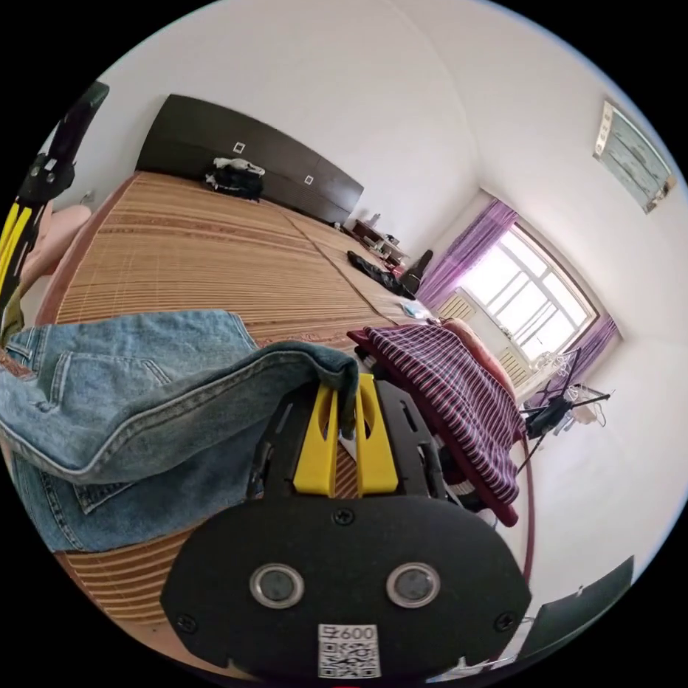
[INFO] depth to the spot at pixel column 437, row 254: 491.0 centimeters
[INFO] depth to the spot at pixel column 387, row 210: 326.3 centimeters
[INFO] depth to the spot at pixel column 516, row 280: 392.2 centimeters
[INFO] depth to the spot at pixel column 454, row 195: 371.1 centimeters
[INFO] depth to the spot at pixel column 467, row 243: 433.6 centimeters
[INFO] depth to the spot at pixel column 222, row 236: 78.5 centimeters
